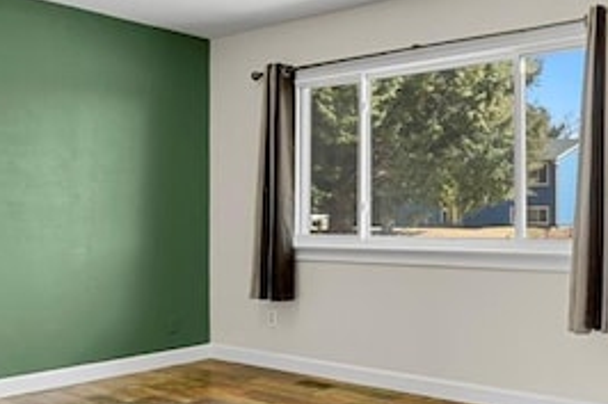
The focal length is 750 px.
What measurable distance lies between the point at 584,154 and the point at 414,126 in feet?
4.34

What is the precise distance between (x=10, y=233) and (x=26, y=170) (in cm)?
40

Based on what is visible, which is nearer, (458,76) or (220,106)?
(458,76)

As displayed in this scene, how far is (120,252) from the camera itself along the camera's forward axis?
17.5 ft

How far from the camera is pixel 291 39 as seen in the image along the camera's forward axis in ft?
17.3

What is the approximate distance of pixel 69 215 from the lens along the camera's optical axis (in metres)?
5.10

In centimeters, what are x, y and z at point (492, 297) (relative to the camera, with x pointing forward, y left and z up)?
(407, -106, -54)

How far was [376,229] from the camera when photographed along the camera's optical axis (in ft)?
15.9

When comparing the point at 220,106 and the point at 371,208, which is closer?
the point at 371,208

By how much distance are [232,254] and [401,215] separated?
1.51 metres

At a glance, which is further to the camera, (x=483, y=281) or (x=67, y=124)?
(x=67, y=124)

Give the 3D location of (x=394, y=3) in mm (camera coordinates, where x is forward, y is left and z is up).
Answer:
(4623, -574, 1233)

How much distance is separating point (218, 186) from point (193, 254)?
542 mm

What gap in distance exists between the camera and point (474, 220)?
4247 mm

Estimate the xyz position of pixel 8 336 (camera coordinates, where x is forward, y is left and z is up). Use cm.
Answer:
(481, 172, -81)

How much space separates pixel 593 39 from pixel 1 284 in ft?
12.0

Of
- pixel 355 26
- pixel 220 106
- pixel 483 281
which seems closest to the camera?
pixel 483 281

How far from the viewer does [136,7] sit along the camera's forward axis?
5.10 metres

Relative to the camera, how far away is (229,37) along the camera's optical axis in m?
5.76

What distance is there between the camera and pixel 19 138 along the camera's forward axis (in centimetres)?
490

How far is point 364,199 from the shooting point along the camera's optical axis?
4903mm

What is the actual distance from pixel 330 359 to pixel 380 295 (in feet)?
2.02

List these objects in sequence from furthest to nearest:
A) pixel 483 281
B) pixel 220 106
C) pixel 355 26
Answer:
pixel 220 106 → pixel 355 26 → pixel 483 281
